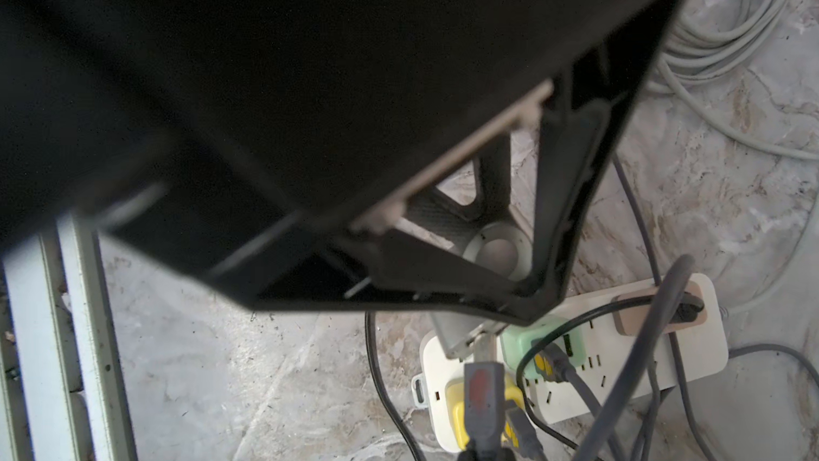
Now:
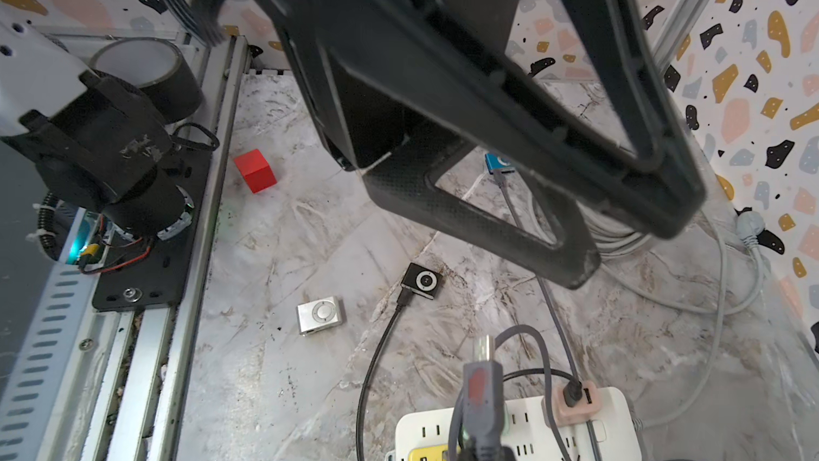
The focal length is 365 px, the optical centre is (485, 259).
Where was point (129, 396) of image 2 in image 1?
[27, 342]
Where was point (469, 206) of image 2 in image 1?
moved
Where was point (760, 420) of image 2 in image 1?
out of view
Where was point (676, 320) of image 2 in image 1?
[772, 170]
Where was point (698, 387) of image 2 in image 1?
[789, 257]
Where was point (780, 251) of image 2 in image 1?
out of view
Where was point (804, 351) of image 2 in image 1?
out of view
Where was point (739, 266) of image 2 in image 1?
out of view
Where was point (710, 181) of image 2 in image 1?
out of view
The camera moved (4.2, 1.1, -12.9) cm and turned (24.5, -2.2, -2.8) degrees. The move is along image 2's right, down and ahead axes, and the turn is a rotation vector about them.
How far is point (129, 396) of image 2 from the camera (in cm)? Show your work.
In image 1: (27, 342)
Lens distortion: small, but non-square pixels can throw off triangulation
Estimated depth ≈ 32.5 cm
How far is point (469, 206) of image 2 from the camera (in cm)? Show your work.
In image 1: it moved, so can't triangulate
Estimated depth ≈ 11.5 cm
